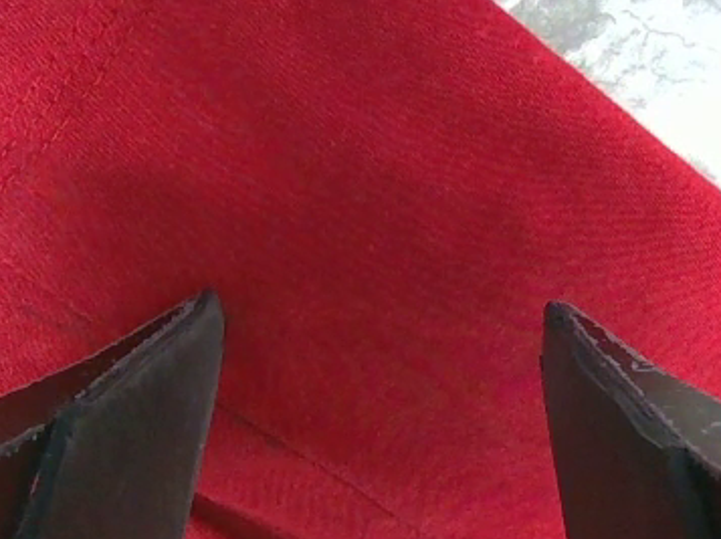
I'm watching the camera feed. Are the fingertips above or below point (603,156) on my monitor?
Below.

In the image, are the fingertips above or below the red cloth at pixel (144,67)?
Below.

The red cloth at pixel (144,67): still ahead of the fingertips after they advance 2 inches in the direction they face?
Nope.

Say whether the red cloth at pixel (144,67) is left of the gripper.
Yep.

